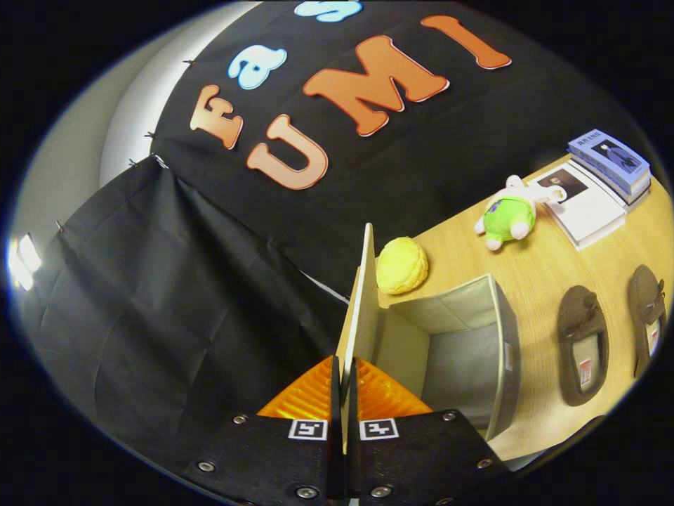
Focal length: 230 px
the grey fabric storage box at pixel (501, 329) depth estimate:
21.6 cm
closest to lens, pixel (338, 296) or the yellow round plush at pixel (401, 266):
the yellow round plush at pixel (401, 266)
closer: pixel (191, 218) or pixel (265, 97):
pixel (265, 97)
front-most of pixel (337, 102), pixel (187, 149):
pixel (337, 102)
